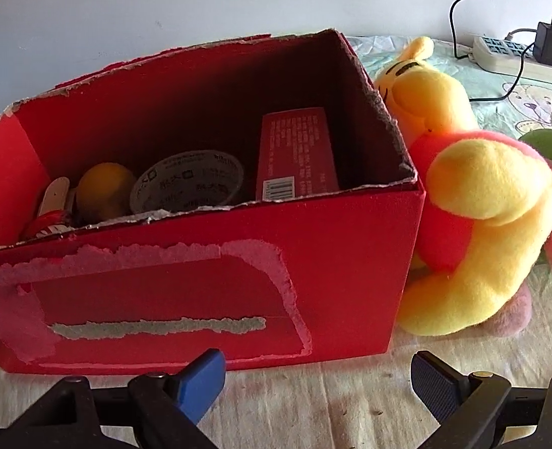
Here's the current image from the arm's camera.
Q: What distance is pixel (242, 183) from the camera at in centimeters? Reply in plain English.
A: The camera is 24.5 cm from pixel (242, 183).
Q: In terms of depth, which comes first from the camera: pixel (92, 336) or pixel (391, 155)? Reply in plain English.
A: Pixel (391, 155).
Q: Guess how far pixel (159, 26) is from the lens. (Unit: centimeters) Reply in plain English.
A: That's 60.0 cm.
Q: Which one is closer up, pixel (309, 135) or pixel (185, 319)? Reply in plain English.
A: It looks like pixel (185, 319) is nearer.
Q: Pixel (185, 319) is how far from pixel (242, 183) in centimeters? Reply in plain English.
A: I get 10.5 cm.
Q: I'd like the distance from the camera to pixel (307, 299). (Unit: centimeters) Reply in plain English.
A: Estimated at 16.4 cm.
